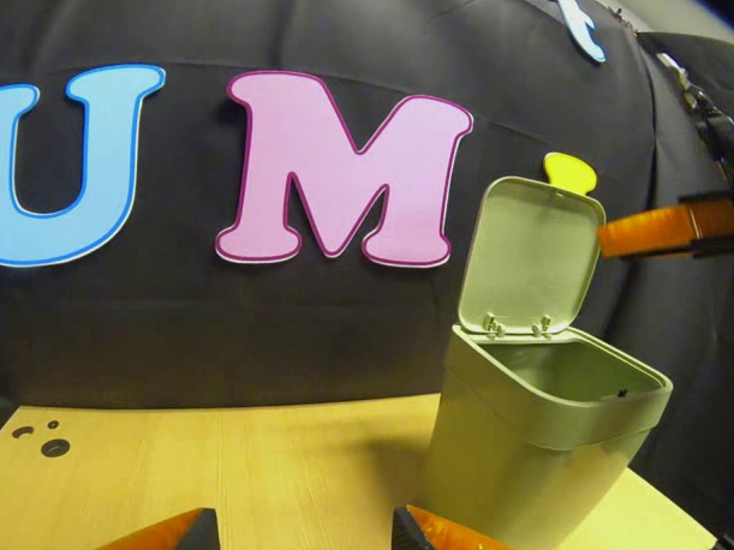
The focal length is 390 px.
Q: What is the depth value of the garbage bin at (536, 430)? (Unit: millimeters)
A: 259
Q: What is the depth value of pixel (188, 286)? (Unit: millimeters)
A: 483
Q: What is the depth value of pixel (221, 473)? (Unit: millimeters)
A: 441
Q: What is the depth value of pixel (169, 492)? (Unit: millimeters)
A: 378
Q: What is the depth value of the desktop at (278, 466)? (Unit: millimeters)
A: 479
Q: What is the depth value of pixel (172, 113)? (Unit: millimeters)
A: 403
